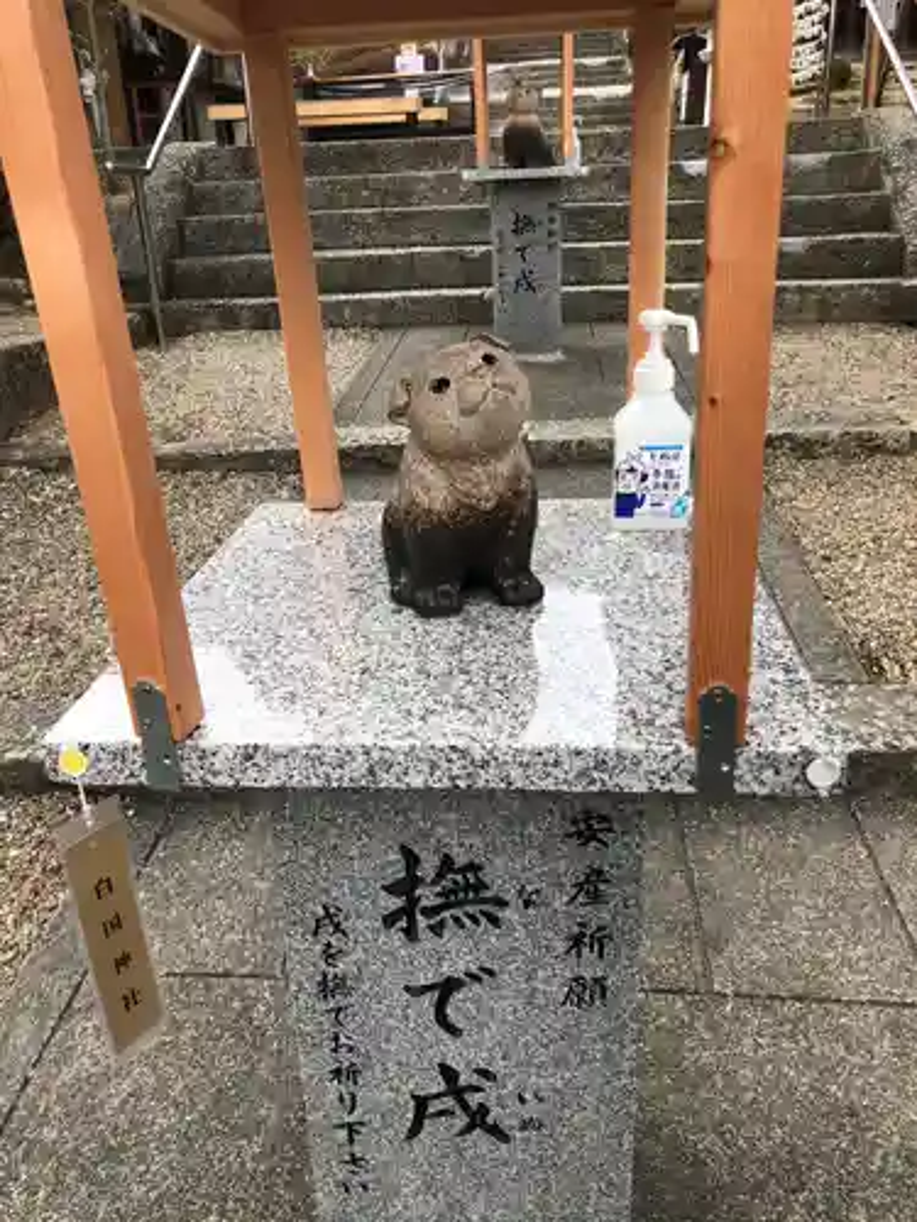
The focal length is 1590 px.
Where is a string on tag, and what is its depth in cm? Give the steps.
Location: (77, 775)
Edges: (69, 746), (89, 822)
Size in the image = sqrt((89 - 69)^2 + (822 - 746)^2) = 79 px
Actual size: about 5.8 cm
Distance from the camera = focal length * actual size / size in the image = 1590 * 5.8 / 79 = 116.7 cm
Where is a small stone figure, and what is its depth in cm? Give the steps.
Location: (463, 482)
Edges: (453, 614), (470, 340)
Size in the image = sqrt((470 - 453)^2 + (614 - 340)^2) = 275 px
Actual size: about 22.6 cm
Distance from the camera = focal length * actual size / size in the image = 1590 * 22.6 / 275 = 130.7 cm
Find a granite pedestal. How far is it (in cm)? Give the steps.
Location: (458, 678)
Edges: (113, 670), (825, 692)
Size in the image = sqrt((825 - 113)^2 + (692 - 670)^2) = 712 px
Actual size: about 56.2 cm
Distance from the camera = focal length * actual size / size in the image = 1590 * 56.2 / 712 = 125.5 cm
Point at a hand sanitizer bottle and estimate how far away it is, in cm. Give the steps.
Location: (654, 438)
Edges: (649, 529), (663, 311)
Size in the image = sqrt((663 - 649)^2 + (529 - 311)^2) = 218 px
Actual size: about 21.3 cm
Distance from the camera = focal length * actual size / size in the image = 1590 * 21.3 / 218 = 155.4 cm
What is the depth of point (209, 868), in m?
2.196
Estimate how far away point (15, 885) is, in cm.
212.7
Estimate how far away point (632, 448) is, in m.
1.561
